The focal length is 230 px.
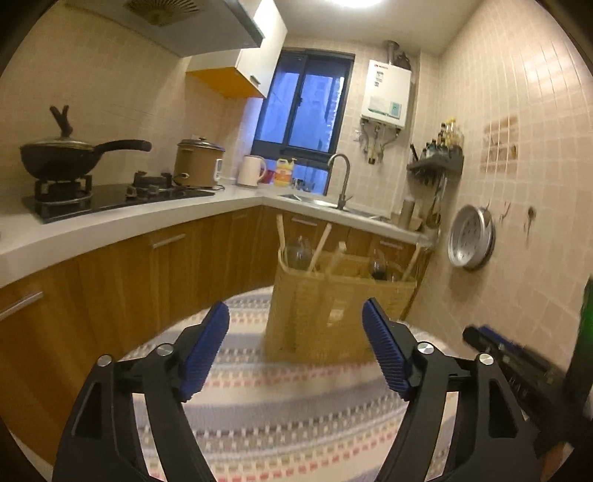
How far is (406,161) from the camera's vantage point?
1553mm

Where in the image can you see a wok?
[55,158]

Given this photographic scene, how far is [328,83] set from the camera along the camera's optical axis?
1.609 metres

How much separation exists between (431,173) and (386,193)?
503 millimetres

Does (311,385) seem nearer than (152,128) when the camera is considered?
Yes

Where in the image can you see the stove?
[111,198]

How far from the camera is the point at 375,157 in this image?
161.9 centimetres

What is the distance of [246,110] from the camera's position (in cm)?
150.8

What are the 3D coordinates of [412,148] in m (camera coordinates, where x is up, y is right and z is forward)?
(0.650, 0.770, 1.278)

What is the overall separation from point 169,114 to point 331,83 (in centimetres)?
135.7

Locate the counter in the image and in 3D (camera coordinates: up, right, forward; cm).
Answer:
(111, 231), at (3.0, -38.5, 35.6)

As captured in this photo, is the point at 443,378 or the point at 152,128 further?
the point at 152,128

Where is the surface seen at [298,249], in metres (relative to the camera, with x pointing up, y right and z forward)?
(-0.005, 0.003, 0.307)

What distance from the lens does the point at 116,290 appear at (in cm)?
41.1

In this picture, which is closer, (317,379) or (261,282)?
(317,379)

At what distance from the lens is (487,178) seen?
2.277ft

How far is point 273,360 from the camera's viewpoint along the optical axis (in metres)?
0.291

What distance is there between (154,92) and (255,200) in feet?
2.806

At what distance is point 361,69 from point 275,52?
74.2cm

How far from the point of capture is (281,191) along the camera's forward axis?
164.3 centimetres
